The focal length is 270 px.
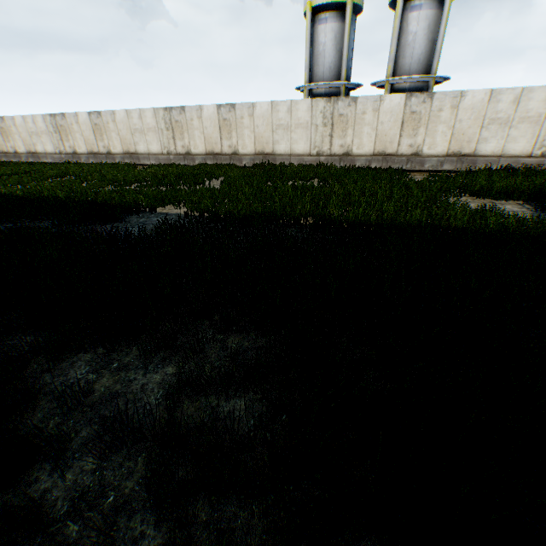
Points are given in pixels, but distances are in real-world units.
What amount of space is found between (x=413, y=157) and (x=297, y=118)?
6964 mm

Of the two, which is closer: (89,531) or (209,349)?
(89,531)

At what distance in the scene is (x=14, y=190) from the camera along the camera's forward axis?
1152cm

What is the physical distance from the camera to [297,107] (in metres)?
15.9

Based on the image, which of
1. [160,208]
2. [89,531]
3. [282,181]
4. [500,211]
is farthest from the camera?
[282,181]

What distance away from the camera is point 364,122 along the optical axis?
15109 mm

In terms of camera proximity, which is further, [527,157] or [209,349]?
[527,157]

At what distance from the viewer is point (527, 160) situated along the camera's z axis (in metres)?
13.6

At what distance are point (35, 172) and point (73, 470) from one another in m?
20.3

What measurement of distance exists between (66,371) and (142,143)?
21554 millimetres

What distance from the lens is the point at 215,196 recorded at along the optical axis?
9.97 metres

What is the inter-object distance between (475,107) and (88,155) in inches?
1048

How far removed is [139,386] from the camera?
284 centimetres

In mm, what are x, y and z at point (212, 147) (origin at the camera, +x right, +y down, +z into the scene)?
(-4096, -8571, 18594)

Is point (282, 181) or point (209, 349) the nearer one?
point (209, 349)

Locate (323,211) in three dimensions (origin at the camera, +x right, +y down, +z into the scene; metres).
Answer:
(1.42, -1.72, 7.61)

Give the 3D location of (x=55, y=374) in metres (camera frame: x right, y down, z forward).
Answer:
(-2.38, 1.12, 2.99)

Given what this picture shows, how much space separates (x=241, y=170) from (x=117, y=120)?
468 inches

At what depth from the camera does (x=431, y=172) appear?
1520cm

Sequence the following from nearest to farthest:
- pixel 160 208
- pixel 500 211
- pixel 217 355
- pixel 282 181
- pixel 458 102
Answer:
pixel 217 355 < pixel 500 211 < pixel 160 208 < pixel 282 181 < pixel 458 102

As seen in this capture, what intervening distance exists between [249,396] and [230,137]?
18441 mm

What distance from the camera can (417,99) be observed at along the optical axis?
13930 mm

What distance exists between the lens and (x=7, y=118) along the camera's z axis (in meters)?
23.5
